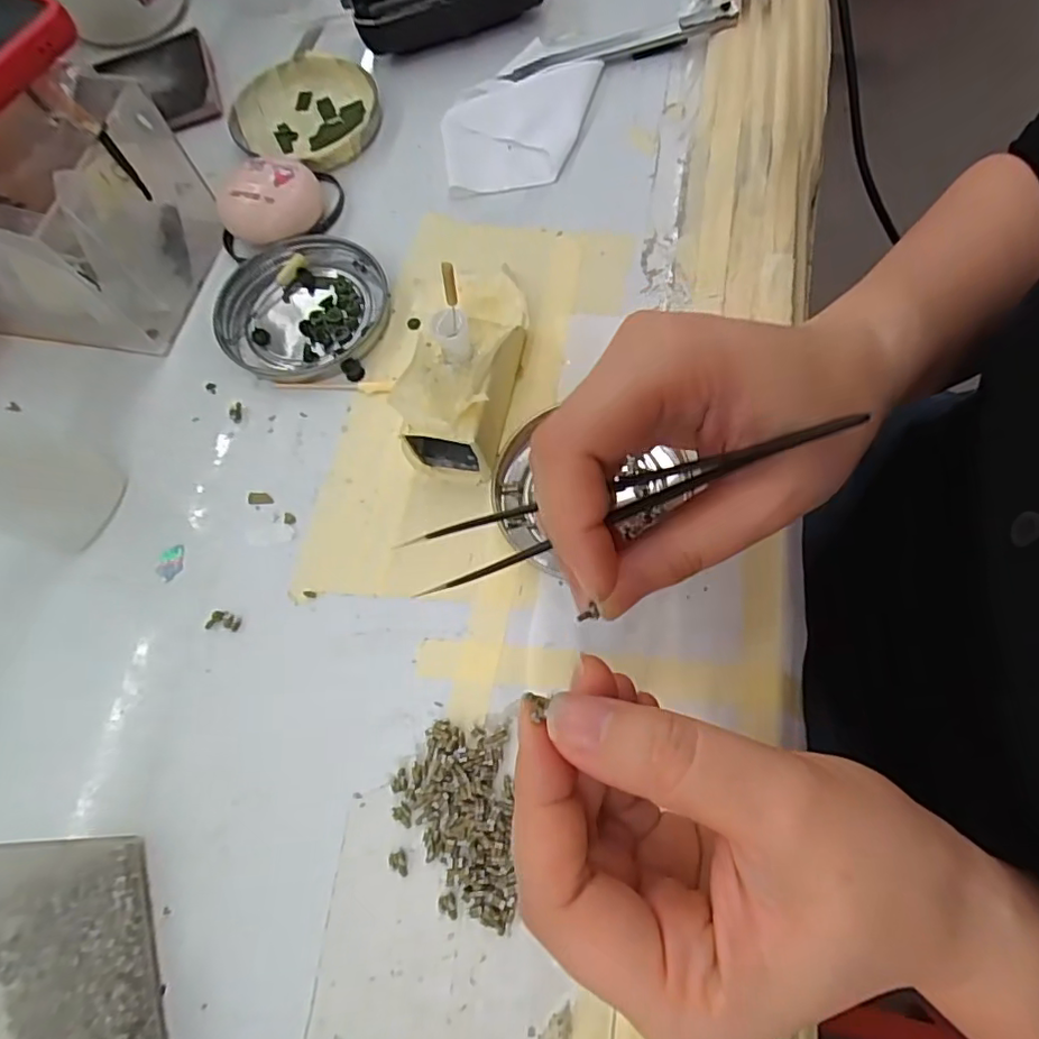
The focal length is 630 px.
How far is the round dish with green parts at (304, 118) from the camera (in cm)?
34.5
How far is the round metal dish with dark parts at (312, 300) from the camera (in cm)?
30.0
